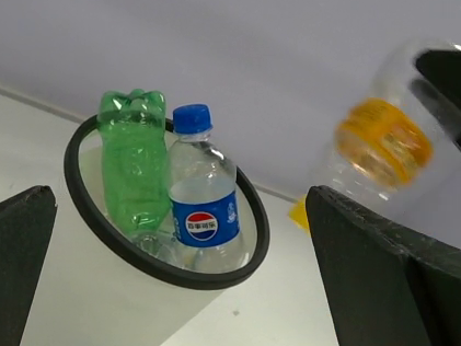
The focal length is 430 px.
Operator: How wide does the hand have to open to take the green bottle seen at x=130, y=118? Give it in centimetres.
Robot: 5.1 centimetres
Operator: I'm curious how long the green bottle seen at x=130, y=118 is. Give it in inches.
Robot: 4.5 inches
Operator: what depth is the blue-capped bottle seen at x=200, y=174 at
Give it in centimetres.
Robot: 34.3 centimetres
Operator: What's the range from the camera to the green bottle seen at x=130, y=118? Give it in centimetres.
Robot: 34.4 centimetres
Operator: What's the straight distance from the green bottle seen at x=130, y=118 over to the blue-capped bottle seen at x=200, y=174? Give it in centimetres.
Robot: 7.2 centimetres
